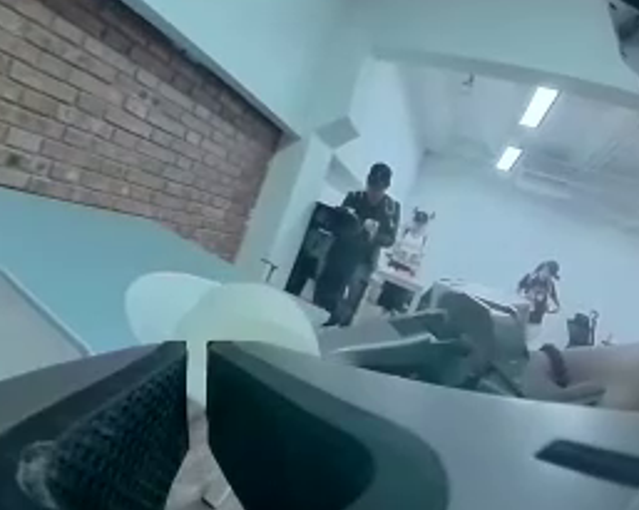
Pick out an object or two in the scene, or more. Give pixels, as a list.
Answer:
- plate [244, 317]

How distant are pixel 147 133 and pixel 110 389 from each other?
1370 mm

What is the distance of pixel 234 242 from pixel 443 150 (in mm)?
4754

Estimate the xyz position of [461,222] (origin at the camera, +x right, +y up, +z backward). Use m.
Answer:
(2.131, 0.427, -5.889)

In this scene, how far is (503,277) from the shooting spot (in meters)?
5.714

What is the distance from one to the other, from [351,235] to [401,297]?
226.5cm

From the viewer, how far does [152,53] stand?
109.1cm

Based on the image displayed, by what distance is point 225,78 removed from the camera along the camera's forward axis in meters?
1.406

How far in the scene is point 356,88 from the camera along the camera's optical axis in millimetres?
2189

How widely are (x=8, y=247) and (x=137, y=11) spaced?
2.828ft

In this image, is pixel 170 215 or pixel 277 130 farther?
pixel 277 130

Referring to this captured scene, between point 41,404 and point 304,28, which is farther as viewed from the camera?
point 304,28

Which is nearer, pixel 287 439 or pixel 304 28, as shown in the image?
pixel 287 439

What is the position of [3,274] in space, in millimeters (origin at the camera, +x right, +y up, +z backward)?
(-385, -47, -367)

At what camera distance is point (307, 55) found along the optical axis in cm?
191.9

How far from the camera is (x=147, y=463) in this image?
90 millimetres

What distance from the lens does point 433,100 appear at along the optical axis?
4.805 m

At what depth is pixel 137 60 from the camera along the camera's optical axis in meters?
1.044
